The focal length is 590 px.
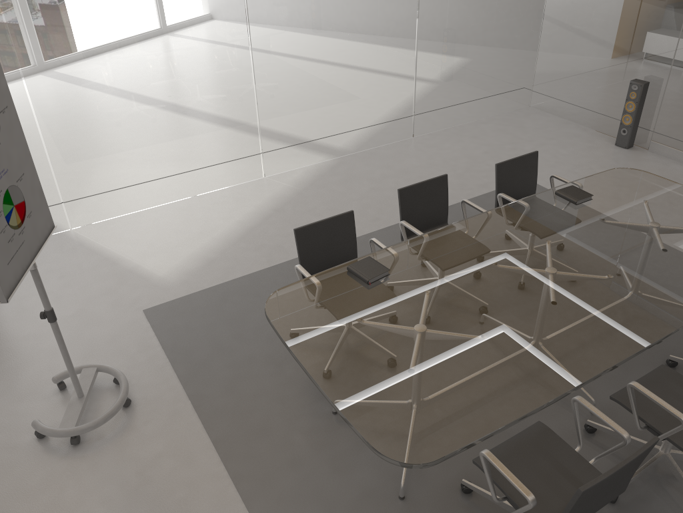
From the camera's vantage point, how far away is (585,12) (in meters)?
6.50

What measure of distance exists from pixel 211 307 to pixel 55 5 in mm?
2530

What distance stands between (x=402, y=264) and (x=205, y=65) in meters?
2.95

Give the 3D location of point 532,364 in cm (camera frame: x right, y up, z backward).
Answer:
(85, -48, -264)

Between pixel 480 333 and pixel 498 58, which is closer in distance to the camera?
pixel 480 333

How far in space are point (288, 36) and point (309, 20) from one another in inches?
10.1

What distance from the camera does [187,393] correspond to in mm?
3527

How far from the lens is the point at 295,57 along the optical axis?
559 cm

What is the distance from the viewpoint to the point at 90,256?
15.9ft

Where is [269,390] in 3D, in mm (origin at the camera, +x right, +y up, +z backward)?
(-432, -799, -3533)

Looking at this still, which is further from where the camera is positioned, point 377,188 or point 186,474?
point 377,188

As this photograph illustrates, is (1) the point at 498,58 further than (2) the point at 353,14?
Yes

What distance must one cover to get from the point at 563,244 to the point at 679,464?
50.7 inches

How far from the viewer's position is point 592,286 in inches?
123

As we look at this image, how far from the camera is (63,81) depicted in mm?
4651

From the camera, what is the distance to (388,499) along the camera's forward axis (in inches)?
114

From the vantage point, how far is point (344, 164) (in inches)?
245

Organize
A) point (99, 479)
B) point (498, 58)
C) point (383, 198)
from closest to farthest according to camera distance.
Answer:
1. point (99, 479)
2. point (383, 198)
3. point (498, 58)

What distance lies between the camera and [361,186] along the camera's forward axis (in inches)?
228

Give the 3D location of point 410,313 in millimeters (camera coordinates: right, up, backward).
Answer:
(346, -286, -2966)

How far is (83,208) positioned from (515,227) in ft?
12.1

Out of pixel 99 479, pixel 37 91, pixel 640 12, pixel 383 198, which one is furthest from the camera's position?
pixel 640 12

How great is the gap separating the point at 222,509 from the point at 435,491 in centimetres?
105
